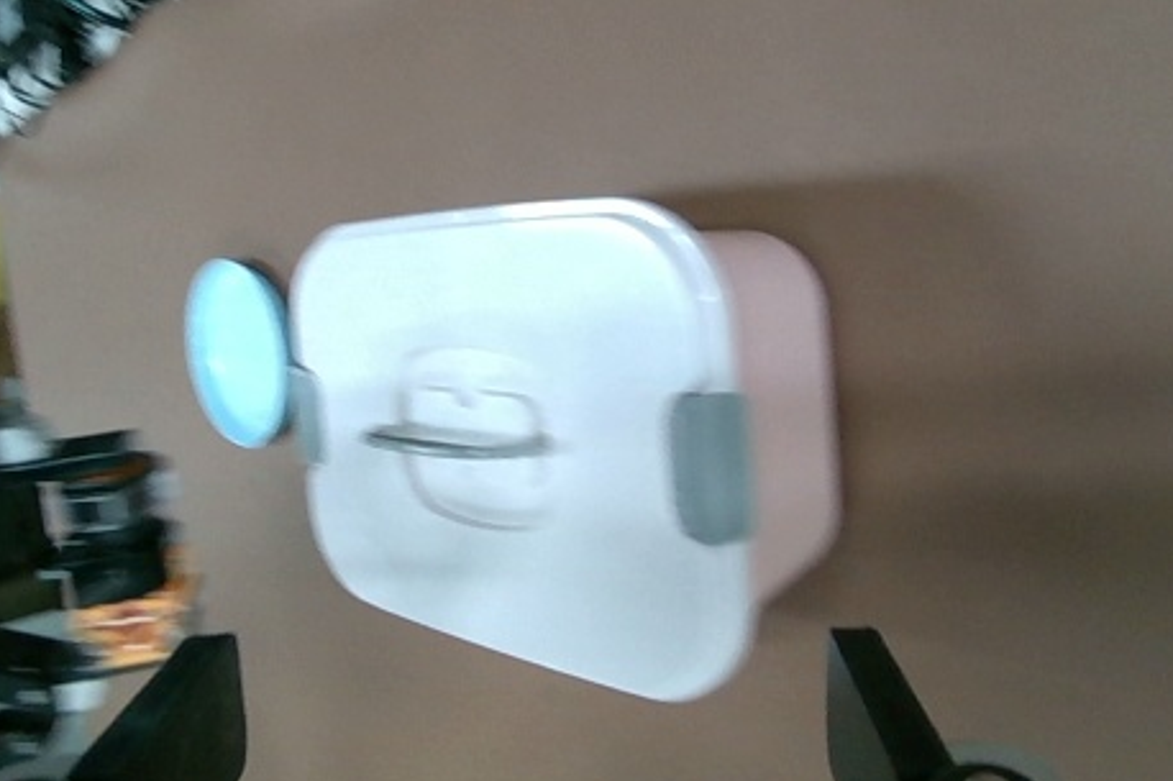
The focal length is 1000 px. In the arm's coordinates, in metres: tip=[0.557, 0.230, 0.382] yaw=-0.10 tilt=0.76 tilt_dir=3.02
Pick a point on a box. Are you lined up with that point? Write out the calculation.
Box: pixel (544, 441)
Spot straight below the gripper: (1158, 351)
Gap right in the picture ~ -0.233 m
Gap up in the picture ~ -0.050 m
Picture right, in the arm's axes = (cos(yaw), sin(yaw)) = (cos(-0.10), sin(-0.10)) = (0.995, -0.100)
Picture up, in the arm's axes = (-sin(yaw), cos(yaw)) = (0.100, 0.995)
Move = gap right * picture right + gap up * picture up = -0.233 * (0.995, -0.100) + (-0.050) * (0.100, 0.995) = (-0.237, -0.026) m
Goal = tip + move = (0.557, 0.230) + (-0.237, -0.026) = (0.320, 0.204) m
Distance to move = sqrt((-0.237)**2 + (-0.026)**2) = 0.238 m
Lined up (within 0.02 m)? 0.238 >= 0.02, so no
